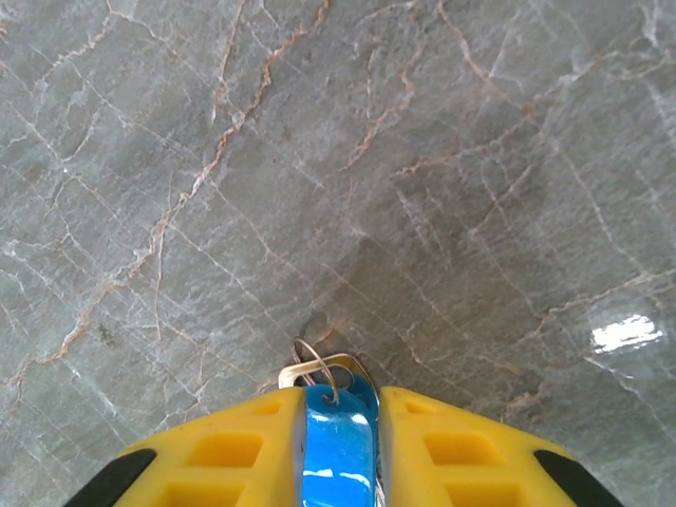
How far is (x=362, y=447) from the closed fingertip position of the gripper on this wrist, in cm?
1.3

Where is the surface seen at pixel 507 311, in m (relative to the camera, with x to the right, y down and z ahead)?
(0.035, 0.013, 0.086)

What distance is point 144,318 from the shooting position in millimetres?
114

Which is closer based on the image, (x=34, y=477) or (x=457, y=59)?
(x=457, y=59)

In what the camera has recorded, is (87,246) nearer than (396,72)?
No

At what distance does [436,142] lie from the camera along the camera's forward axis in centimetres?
8.3

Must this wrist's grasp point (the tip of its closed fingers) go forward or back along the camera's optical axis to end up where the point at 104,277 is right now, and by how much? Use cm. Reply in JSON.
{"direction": "forward", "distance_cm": 2.2}

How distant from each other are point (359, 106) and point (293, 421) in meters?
0.06

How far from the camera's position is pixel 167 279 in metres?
0.11

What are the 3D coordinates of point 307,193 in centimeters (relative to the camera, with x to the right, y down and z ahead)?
(-0.8, -1.3, 9.3)

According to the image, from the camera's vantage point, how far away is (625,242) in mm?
77

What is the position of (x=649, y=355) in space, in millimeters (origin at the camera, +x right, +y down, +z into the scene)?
(60, 21, 80)

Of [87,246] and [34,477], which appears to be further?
[34,477]

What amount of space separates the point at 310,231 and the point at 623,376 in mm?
72

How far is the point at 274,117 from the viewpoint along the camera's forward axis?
91 millimetres

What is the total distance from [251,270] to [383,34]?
60mm

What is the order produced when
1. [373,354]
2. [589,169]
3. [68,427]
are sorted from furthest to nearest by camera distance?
[68,427], [373,354], [589,169]

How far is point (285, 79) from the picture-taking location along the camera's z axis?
89 mm

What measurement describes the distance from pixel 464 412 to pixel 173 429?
5.2 cm

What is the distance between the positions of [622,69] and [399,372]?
7.4 cm

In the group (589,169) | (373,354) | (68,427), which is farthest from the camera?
(68,427)

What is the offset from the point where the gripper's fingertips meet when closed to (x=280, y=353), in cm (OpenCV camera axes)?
(-1.6, -0.9, 1.1)

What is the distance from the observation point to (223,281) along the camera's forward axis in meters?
0.10

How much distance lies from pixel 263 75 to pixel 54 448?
14.0 centimetres

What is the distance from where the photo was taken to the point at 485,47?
0.08m

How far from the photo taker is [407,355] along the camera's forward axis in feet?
0.31

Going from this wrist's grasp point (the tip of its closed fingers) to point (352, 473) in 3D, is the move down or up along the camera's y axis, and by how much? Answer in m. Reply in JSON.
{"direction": "down", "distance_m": 0.019}
